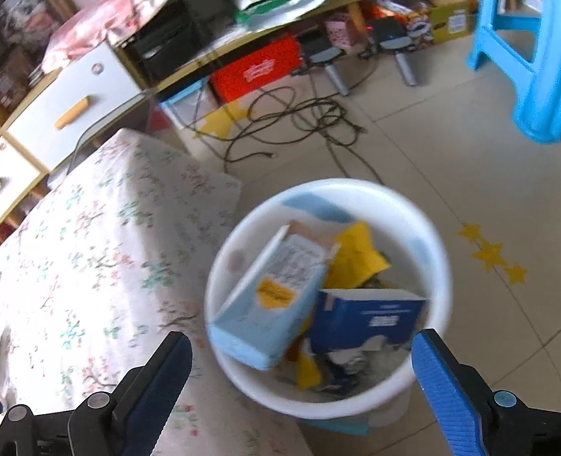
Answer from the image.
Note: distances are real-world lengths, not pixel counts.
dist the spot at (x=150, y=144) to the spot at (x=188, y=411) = 354 mm.
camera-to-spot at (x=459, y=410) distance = 60 mm.
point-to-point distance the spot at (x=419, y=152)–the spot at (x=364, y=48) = 373 mm.
